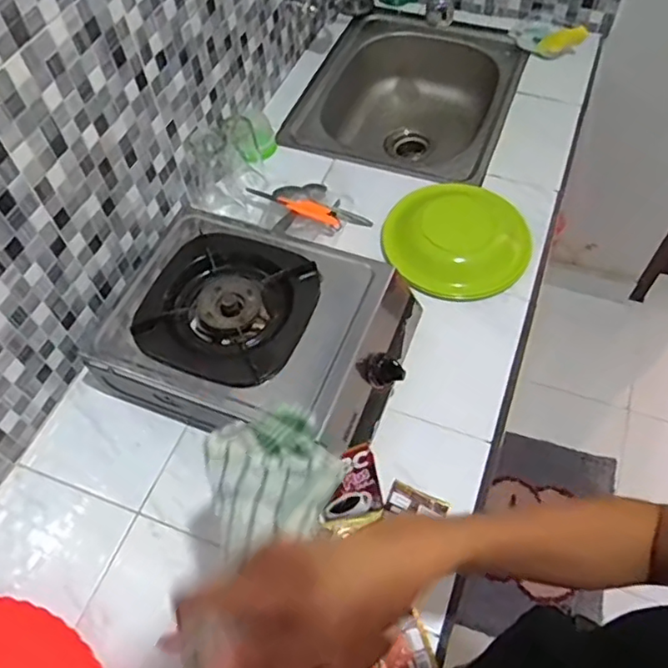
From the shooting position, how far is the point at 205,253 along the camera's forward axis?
798 mm

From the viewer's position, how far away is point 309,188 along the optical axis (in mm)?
993

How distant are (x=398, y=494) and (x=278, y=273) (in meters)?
0.321

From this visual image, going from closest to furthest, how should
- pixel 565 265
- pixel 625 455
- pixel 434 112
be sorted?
pixel 434 112 < pixel 625 455 < pixel 565 265

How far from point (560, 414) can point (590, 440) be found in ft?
0.332

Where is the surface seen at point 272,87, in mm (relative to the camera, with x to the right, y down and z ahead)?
(-123, -490, 1186)

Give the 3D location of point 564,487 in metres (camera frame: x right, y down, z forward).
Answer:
(0.582, 0.388, 1.502)

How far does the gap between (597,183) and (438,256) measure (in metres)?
0.918

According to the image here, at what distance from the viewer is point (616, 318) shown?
1826 mm

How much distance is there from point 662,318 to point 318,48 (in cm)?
130.0

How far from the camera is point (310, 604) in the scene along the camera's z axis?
29.6cm

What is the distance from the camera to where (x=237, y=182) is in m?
1.027

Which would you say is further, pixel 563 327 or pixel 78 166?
pixel 563 327

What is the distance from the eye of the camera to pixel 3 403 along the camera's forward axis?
750 millimetres

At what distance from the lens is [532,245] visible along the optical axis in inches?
38.46

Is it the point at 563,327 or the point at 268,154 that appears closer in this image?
the point at 268,154

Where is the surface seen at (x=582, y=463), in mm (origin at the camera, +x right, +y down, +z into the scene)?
(653, 340, 1560)

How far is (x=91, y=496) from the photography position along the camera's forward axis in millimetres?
774

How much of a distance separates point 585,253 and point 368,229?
3.180 feet

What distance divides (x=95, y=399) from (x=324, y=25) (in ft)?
2.990

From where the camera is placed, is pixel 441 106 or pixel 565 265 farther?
pixel 565 265

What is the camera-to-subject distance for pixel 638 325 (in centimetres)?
182.3

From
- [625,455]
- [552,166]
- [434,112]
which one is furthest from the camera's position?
[625,455]
